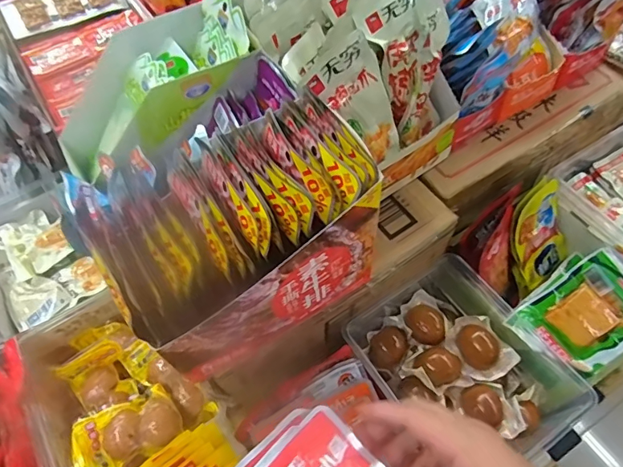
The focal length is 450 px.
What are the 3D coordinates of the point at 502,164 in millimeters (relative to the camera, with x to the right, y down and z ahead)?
(205, -75, 486)

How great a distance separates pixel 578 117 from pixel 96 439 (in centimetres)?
61.0

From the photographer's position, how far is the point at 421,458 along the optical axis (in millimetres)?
340

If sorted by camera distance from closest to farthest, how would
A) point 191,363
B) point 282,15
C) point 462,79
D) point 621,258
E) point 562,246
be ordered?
point 191,363 → point 282,15 → point 462,79 → point 621,258 → point 562,246

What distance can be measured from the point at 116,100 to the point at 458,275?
40.4cm

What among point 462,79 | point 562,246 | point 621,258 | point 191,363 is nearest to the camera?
point 191,363

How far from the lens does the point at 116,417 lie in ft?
1.48

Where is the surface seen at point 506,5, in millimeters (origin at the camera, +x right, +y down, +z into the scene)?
(202, -236, 469)

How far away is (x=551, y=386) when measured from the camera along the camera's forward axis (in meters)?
0.46

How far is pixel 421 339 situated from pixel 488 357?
69mm

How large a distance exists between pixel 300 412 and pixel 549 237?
39.5 centimetres

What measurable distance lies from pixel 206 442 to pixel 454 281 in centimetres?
32.0

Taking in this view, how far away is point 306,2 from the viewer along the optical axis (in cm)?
38.3

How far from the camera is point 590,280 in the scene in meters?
0.48

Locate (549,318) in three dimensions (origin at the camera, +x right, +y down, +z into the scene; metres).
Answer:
(0.248, 0.088, 0.472)

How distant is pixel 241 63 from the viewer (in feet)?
1.26

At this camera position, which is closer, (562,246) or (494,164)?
(494,164)

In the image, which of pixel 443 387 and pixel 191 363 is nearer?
pixel 191 363

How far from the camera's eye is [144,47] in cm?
42.2

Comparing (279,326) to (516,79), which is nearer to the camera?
(279,326)

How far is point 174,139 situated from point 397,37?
213mm

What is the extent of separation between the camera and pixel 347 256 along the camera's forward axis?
34.8 cm

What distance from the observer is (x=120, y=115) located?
43.3cm
